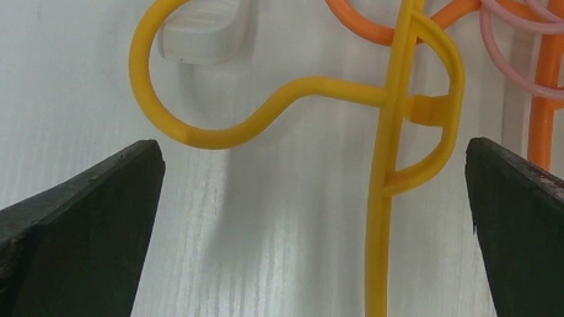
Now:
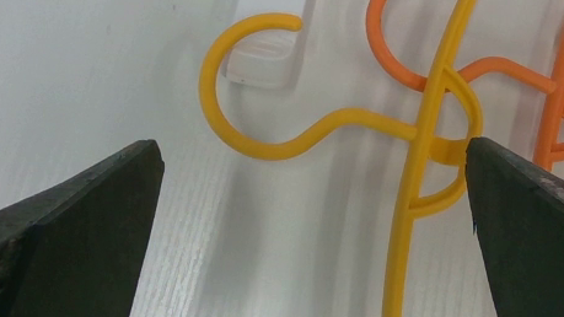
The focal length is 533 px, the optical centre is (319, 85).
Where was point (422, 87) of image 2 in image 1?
[389, 41]
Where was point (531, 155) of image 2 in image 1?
[529, 105]
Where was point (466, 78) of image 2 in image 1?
[442, 23]
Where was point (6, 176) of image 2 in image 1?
out of view
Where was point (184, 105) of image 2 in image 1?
[131, 91]
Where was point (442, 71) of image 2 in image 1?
[411, 19]
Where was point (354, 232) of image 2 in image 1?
[333, 211]
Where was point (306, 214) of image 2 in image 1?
[278, 197]
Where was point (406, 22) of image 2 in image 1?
out of view
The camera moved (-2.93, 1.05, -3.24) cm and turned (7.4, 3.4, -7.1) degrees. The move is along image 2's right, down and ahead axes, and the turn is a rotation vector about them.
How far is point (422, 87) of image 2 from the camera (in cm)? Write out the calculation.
Same point in image 1: (389, 41)
Lens distortion: small
Without the rotation = (389, 41) rotated by (-7.4, -3.4, 7.1) degrees = (358, 117)
Parallax in x = 358 − 422 = -64 px
Pixels from centre = 358 − 319 = 39 px
Depth = (focal length × move right − pixels from centre × move ahead) / parallax = (533 × (-2.93) − 39 × (-3.24)) / (-64) = (-1561.69 − (-126.36)) / (-64) = -1435.33 / (-64) = 22.4 cm
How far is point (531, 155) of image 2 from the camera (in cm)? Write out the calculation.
Same point in image 1: (529, 105)
Lens distortion: small
Without the rotation = (529, 105) rotated by (-7.4, -3.4, 7.1) degrees = (488, 197)
Parallax in x = 488 − 531 = -43 px
Pixels from centre = 488 − 319 = 169 px
Depth = (focal length × move right − pixels from centre × move ahead) / parallax = (533 × (-2.93) − 169 × (-3.24)) / (-43) = (-1561.69 − (-547.56)) / (-43) = -1014.13 / (-43) = 23.6 cm
